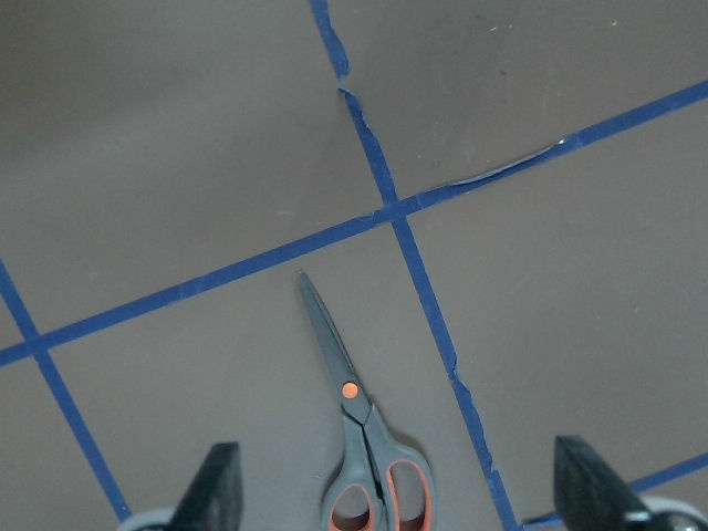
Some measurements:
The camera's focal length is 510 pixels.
Say the depth of point (366, 73). ~296 millimetres.
From the camera, how far is point (526, 111)? ~301 millimetres.
depth from camera for point (562, 168) ~307 millimetres.
Length of the straight line joining point (366, 73) and point (538, 349)? ~199 millimetres.
how far apart point (526, 111) and point (52, 309) ~309 millimetres.
Estimate the real-world distance between point (562, 168) and point (245, 54). ~197 millimetres.
I want to know how far point (245, 54) is from the camera. ~292 millimetres.
